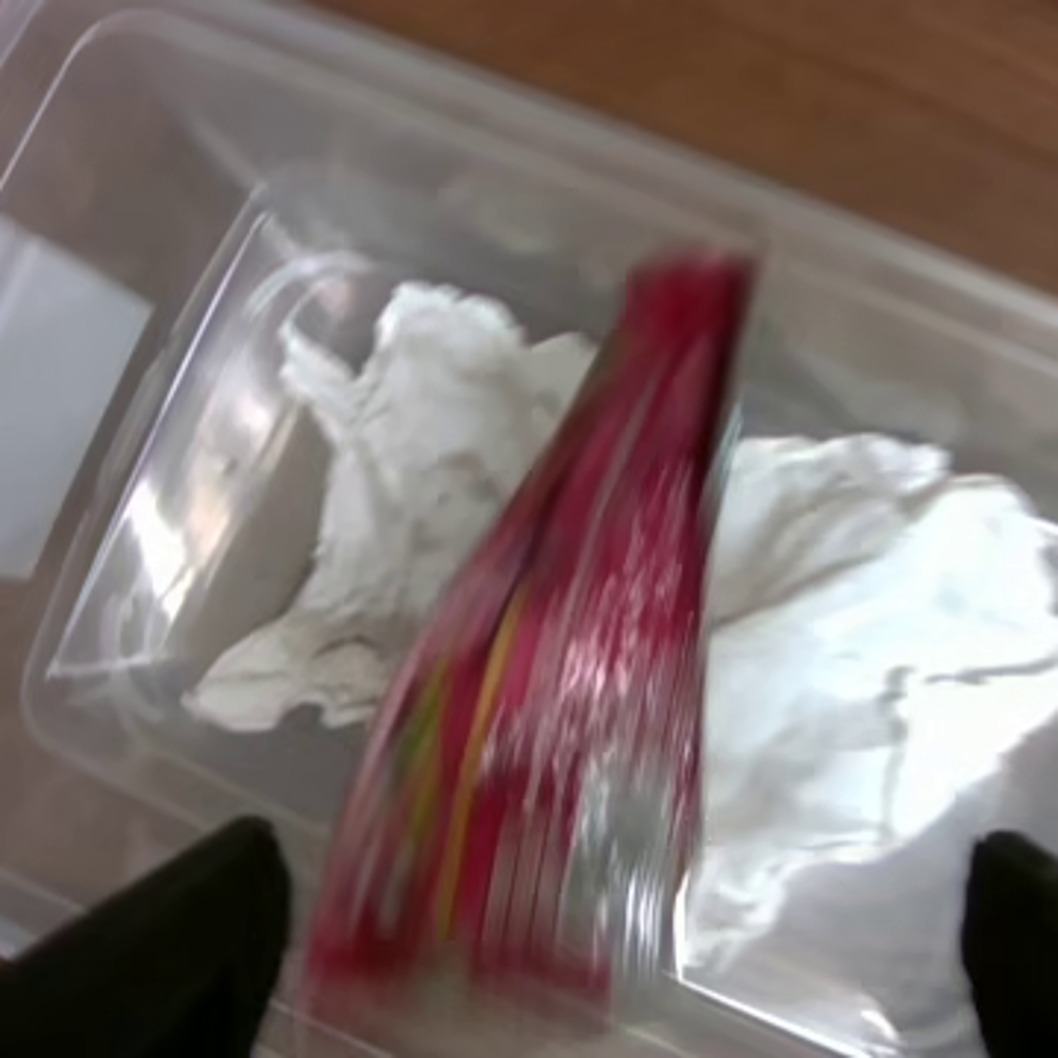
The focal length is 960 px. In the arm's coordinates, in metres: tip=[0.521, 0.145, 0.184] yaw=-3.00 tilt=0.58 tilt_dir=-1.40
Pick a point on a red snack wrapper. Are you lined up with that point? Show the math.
Red snack wrapper: at (565, 648)
Going straight down, the gripper lands at: (636, 726)
Gap right in the image ≈ -0.012 m
Gap up in the image ≈ 0.023 m
Image right, in the arm's axes = (cos(yaw), sin(yaw)) = (cos(-3.00), sin(-3.00)) = (-0.990, -0.141)
Image up, in the arm's axes = (-sin(yaw), cos(yaw)) = (0.141, -0.990)
Move = gap right · image right + gap up · image up = -0.012 · (-0.990, -0.141) + 0.023 · (0.141, -0.990) = (0.015, -0.021) m
Goal = tip + move = (0.521, 0.145) + (0.015, -0.021) = (0.536, 0.124) m
Distance to move = √(0.015² + (-0.021)²) = 0.026 m
Lined up (within 0.02 m)? 0.026 ≥ 0.02, so no
